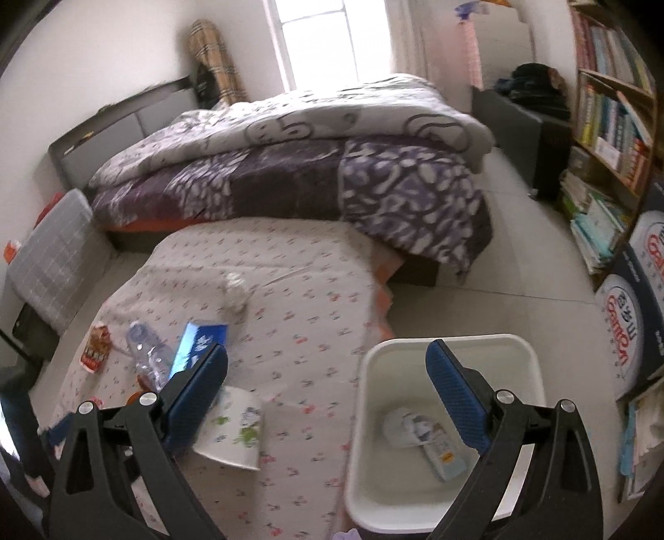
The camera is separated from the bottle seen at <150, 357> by 265 mm.
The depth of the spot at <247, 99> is 2207 mm.
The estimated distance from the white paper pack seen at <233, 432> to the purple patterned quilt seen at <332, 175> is 441 mm.
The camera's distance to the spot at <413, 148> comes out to 452 mm.
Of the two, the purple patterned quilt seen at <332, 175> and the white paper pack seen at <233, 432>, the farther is the purple patterned quilt.
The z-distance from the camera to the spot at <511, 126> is 891 mm.
